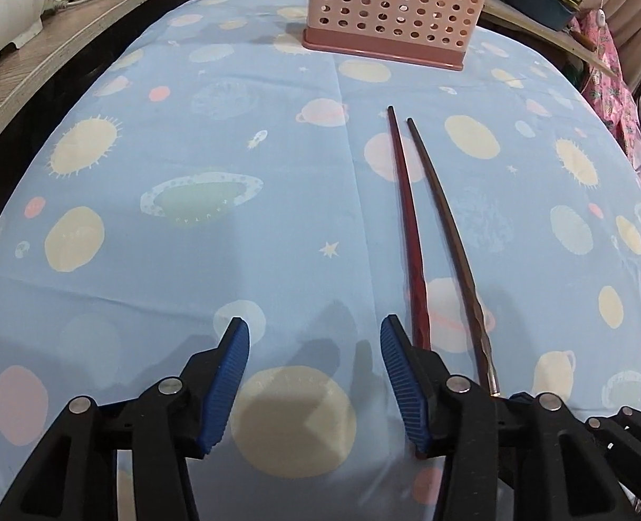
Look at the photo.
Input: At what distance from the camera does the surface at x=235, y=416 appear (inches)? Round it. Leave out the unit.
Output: 5
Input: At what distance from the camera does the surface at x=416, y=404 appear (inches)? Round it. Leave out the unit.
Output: 3
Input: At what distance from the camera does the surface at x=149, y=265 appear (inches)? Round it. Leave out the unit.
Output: 6
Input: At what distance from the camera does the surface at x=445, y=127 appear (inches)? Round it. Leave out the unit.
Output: 9
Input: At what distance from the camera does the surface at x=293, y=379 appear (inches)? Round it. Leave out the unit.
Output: 5
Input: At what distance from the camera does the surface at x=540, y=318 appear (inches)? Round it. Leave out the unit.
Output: 6
